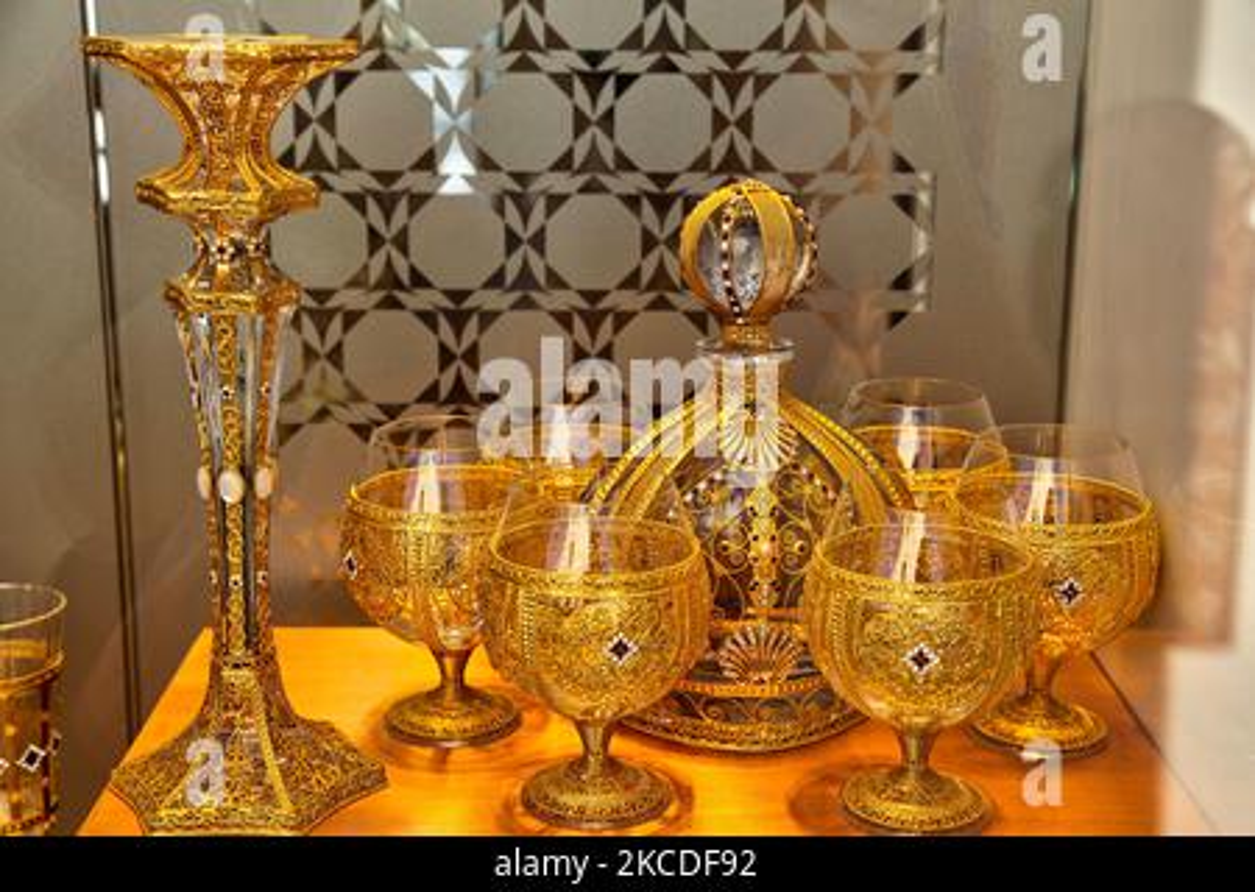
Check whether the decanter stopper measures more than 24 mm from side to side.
yes
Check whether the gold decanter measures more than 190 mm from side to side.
no
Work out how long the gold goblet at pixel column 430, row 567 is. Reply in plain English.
The span of the gold goblet at pixel column 430, row 567 along its longest direction is 129 mm.
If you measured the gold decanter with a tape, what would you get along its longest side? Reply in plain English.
The estimate for the length of the gold decanter is 220 mm.
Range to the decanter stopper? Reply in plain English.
As far as I can tell, the decanter stopper is 1014 mm from the camera.
